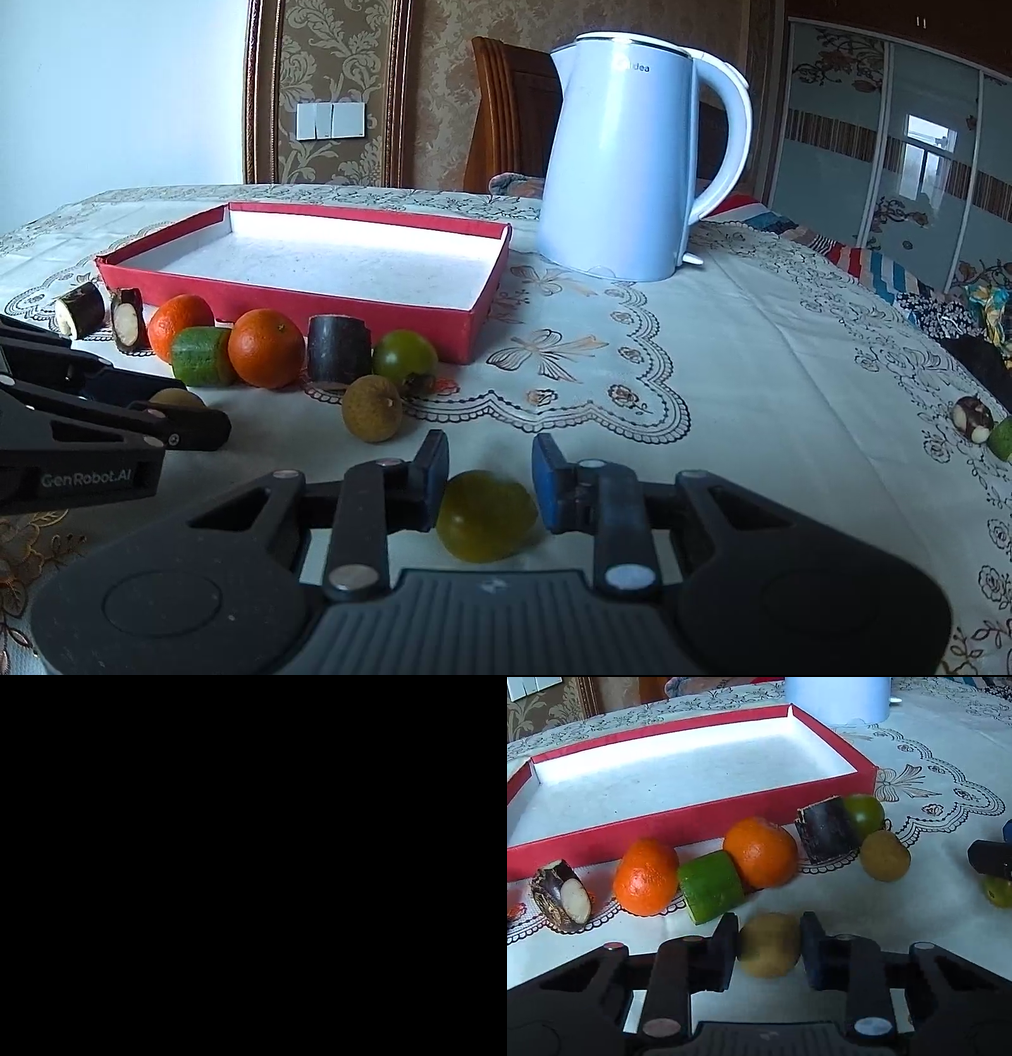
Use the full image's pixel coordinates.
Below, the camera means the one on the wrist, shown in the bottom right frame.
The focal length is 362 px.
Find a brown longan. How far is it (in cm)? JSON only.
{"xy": [769, 944], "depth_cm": 13.6}
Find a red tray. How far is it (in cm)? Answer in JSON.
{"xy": [676, 828], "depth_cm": 23.5}
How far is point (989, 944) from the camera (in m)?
0.161
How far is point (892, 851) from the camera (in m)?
0.201
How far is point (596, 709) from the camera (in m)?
1.018
